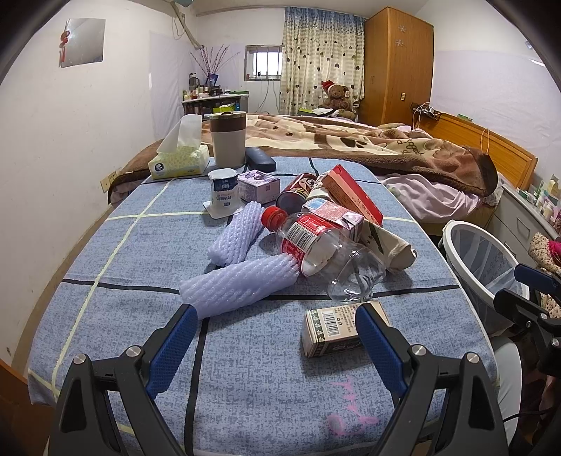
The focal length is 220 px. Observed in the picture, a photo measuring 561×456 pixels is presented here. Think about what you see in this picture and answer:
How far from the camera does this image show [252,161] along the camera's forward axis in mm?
465

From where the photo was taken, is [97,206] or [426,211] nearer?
[426,211]

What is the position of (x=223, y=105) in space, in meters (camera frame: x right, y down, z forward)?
(-0.622, -1.607, 2.022)

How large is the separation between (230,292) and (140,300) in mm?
109

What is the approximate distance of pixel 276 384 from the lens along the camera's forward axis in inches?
5.60

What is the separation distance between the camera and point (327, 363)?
0.16 meters

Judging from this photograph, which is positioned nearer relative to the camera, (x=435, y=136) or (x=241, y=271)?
(x=241, y=271)

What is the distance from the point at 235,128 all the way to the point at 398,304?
45.3 cm

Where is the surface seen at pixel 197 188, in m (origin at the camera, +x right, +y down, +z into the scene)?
(-0.160, -0.116, 0.397)

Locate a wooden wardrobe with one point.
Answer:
(398, 67)

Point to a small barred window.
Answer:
[264,63]

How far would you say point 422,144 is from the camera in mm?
871

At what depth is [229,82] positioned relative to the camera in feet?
6.94

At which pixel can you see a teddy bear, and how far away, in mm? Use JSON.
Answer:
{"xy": [337, 96], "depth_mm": 2089}

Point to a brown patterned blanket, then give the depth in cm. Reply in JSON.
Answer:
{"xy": [368, 140], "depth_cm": 99.7}

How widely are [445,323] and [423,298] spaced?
4.2 cm

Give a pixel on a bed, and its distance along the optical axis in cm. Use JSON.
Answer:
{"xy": [414, 182], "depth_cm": 64.7}

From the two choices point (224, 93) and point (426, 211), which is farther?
point (224, 93)

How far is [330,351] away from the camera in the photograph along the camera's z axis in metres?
0.16

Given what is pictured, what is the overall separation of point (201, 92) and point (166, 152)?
7.738 feet

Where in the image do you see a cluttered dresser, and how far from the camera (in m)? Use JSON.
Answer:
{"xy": [214, 100], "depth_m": 2.043}

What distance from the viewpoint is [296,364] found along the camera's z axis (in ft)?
0.51

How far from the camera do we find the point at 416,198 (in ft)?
2.11
